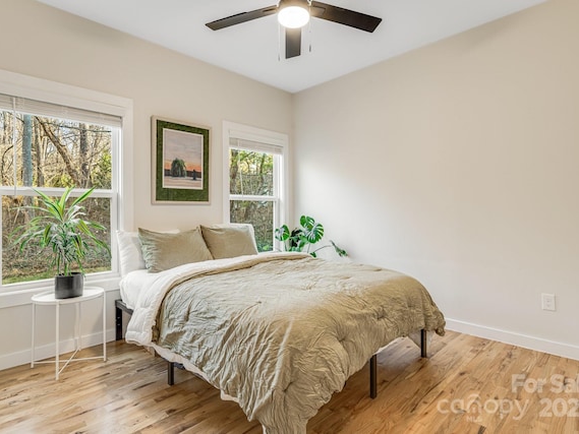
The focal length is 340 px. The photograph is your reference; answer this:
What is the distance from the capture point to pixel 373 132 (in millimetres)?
3711

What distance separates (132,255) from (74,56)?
166 cm

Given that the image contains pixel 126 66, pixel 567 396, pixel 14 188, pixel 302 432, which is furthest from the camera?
pixel 126 66

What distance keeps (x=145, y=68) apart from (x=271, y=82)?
155 cm

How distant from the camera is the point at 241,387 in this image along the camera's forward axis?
1566 mm

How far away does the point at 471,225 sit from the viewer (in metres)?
3.02

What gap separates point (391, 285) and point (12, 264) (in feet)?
8.99

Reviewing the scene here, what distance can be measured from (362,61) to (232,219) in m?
2.25

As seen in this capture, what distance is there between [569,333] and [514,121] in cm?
171

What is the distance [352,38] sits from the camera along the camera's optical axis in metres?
3.09

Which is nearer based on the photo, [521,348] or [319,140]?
[521,348]

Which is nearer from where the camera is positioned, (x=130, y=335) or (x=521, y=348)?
(x=130, y=335)

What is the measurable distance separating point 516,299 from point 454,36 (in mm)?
2383

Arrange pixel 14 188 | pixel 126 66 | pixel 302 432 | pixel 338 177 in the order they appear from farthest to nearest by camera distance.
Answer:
pixel 338 177, pixel 126 66, pixel 14 188, pixel 302 432

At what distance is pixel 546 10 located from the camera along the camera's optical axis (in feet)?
8.50

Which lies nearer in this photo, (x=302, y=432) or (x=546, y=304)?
(x=302, y=432)

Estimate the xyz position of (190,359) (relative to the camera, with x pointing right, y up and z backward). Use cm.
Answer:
(-54, -78, -185)

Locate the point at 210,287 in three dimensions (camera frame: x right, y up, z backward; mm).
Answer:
(-478, -423, -2035)

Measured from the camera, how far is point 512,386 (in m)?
2.11

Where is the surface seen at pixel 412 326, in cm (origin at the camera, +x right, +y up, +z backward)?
(83, -74, -227)

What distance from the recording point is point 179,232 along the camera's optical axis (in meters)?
3.09

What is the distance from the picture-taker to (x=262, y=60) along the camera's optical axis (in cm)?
355

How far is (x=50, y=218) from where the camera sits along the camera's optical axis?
262cm
